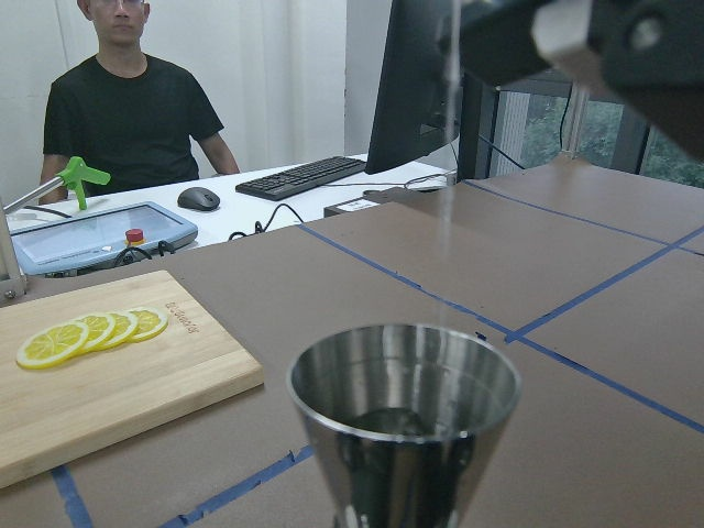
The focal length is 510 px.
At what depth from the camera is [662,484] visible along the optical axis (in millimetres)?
347

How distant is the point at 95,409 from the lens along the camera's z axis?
377 mm

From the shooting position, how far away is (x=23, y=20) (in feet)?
6.584

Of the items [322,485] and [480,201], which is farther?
[480,201]

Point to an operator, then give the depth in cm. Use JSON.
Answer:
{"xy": [127, 105], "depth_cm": 160.2}

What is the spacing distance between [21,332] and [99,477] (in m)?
0.201

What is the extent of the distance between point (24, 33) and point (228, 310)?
2127 millimetres

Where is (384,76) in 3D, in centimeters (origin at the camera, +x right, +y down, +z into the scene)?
(5.4, -32.7, 87.7)

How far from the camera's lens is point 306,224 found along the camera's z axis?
79.7cm

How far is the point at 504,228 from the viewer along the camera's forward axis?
0.808 m

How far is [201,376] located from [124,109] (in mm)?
1448

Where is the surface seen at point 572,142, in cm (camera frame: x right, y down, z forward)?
(53.0, -30.0, 123.4)

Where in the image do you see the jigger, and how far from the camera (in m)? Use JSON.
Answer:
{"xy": [403, 424], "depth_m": 0.146}

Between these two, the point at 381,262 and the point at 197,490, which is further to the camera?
the point at 381,262

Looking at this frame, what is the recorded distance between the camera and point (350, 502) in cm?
11.5

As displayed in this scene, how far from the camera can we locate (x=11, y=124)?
2.104 metres

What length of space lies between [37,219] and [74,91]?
680 mm

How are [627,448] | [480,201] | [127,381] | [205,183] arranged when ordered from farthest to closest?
[205,183] → [480,201] → [127,381] → [627,448]

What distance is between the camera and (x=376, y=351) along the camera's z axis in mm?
149
